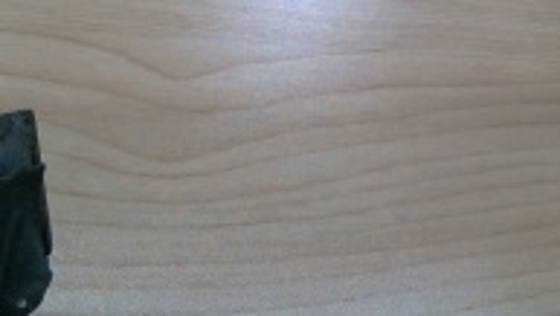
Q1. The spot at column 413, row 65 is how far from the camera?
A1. 0.205 m

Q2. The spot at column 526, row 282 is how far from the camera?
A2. 0.165 m

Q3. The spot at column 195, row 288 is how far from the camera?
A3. 0.146 m

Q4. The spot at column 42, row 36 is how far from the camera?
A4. 0.180 m

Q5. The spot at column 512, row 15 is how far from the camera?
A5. 0.231 m

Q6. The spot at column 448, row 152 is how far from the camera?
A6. 0.186 m

